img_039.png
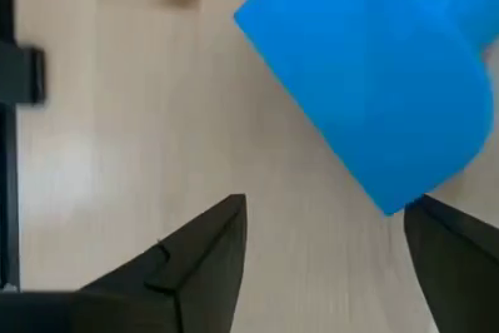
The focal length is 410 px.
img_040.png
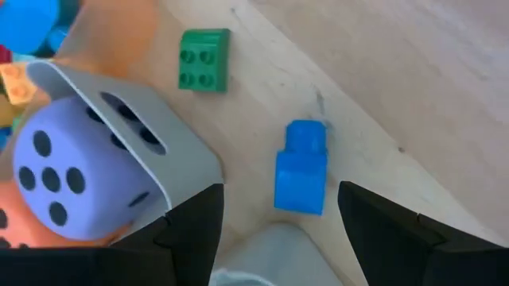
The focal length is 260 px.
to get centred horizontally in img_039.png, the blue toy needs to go left.
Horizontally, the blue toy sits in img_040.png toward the left.
